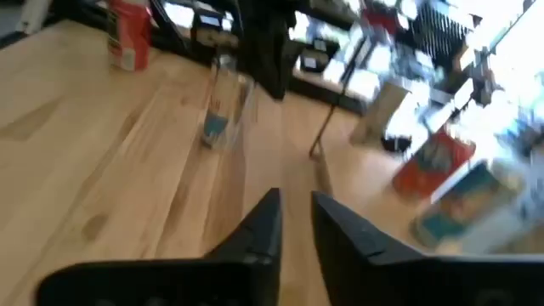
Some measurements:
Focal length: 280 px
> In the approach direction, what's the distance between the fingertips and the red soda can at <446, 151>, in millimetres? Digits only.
261
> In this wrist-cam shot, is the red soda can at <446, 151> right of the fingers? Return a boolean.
true
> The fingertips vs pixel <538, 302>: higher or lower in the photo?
higher
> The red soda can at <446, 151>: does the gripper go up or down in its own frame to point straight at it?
down
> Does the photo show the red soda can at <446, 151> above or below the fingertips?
above
